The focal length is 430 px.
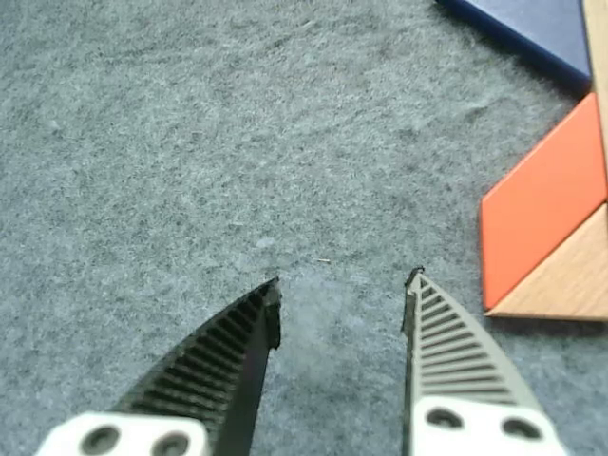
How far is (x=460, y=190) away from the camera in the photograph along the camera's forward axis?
0.146 metres

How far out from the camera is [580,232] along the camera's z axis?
0.125 metres

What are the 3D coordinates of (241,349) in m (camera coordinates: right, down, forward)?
(-0.014, 0.028, 0.100)

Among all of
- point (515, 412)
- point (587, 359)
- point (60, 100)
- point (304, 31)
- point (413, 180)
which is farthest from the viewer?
point (60, 100)

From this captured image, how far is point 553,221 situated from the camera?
0.127 meters

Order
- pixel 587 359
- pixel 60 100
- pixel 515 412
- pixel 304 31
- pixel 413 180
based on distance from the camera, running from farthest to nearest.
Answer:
1. pixel 60 100
2. pixel 304 31
3. pixel 413 180
4. pixel 587 359
5. pixel 515 412

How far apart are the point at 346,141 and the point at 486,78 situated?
53mm

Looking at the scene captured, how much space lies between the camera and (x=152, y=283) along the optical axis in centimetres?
17.0

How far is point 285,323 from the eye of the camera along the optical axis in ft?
0.499

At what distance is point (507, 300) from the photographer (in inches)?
5.03

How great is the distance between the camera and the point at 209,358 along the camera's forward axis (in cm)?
9.5

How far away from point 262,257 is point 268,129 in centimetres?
5.1

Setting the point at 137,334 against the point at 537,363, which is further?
the point at 137,334

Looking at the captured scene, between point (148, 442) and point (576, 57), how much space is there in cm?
15.6

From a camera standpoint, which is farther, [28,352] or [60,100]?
[60,100]

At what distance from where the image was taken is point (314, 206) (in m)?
0.159

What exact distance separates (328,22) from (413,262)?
0.336 feet

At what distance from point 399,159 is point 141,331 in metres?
0.118

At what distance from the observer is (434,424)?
7.6cm

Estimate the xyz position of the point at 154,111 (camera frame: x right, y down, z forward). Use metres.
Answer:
(-0.065, -0.050, 0.187)

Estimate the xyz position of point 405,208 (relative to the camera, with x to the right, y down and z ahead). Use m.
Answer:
(0.036, -0.007, 0.150)

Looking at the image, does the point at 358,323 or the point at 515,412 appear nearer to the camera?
the point at 515,412
